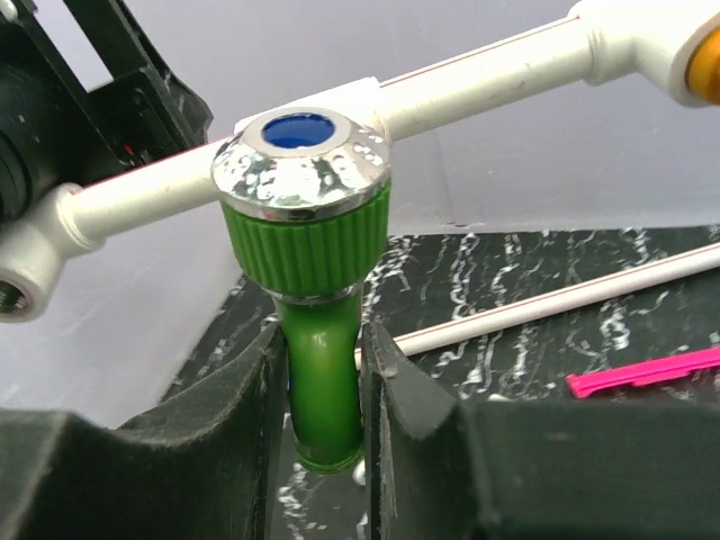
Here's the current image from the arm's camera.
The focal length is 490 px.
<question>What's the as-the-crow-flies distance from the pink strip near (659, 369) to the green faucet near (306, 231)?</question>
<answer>486 mm</answer>
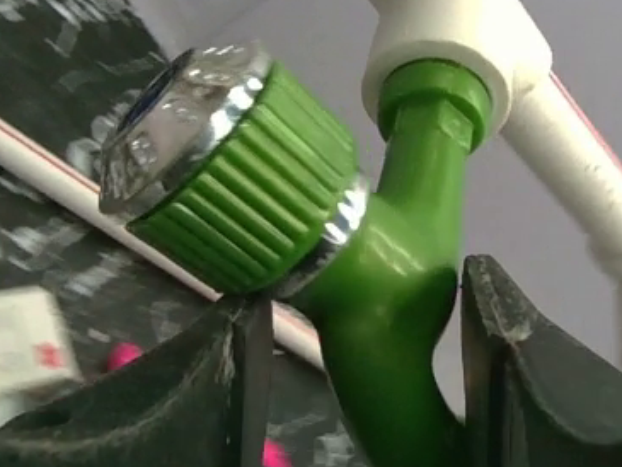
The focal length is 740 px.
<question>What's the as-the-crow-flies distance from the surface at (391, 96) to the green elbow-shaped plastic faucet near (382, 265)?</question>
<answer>60 mm</answer>
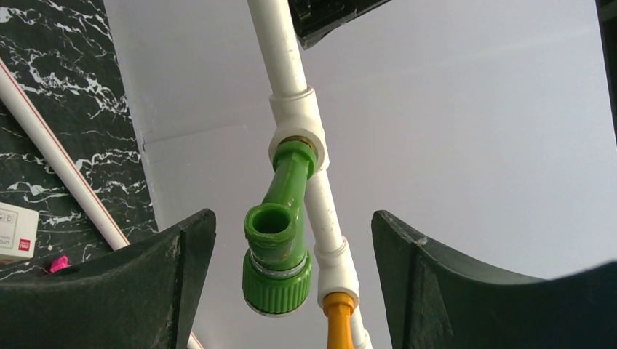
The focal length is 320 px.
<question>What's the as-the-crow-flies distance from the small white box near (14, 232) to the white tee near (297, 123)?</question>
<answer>349 mm</answer>
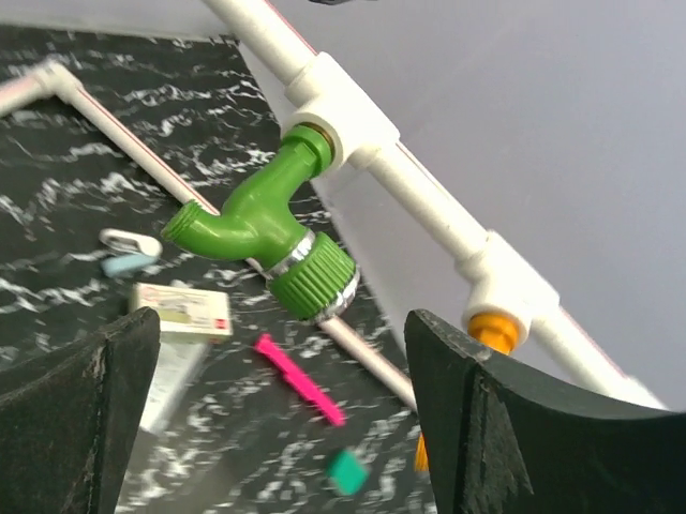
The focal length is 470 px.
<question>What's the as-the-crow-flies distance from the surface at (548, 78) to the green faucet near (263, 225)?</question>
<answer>525 mm</answer>
